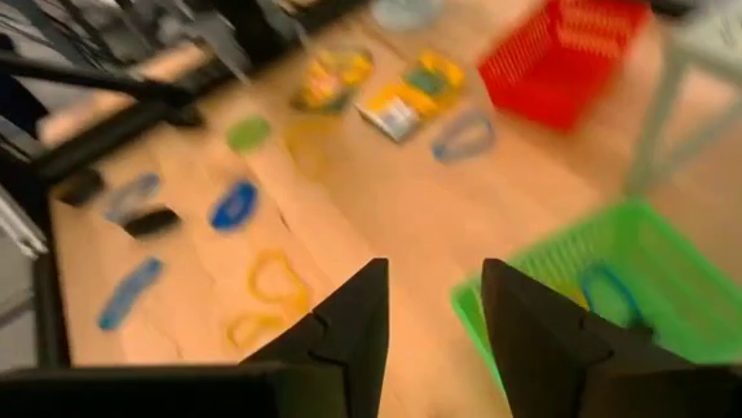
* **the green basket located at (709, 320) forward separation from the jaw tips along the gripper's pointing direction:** 133 mm
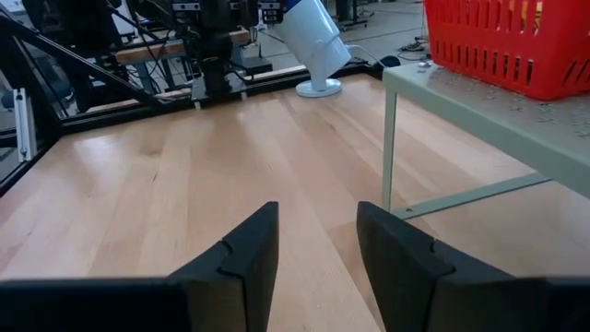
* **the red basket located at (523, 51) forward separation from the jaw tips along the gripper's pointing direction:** 62 mm
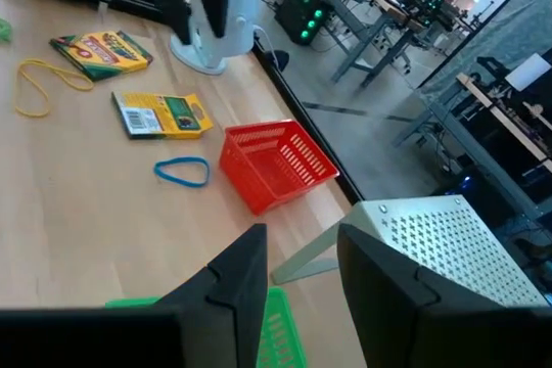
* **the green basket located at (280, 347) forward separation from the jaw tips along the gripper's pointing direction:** 123 mm
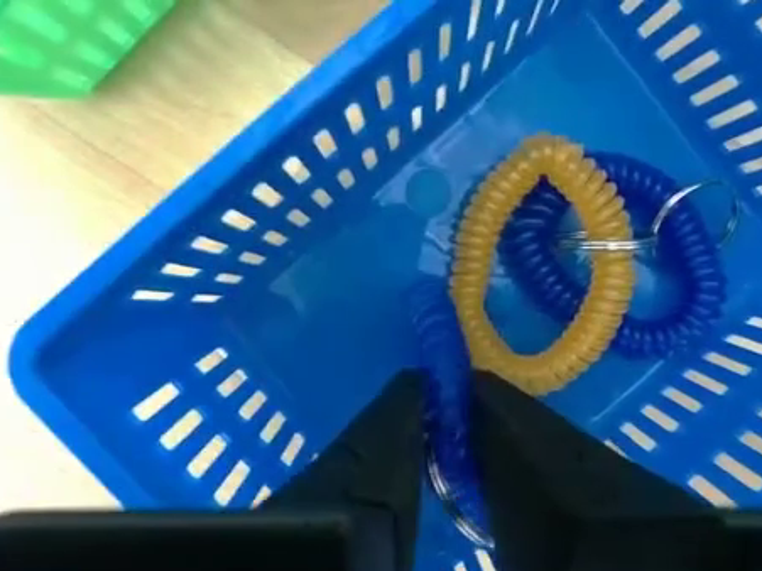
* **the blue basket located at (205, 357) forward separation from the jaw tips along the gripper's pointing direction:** 18 mm
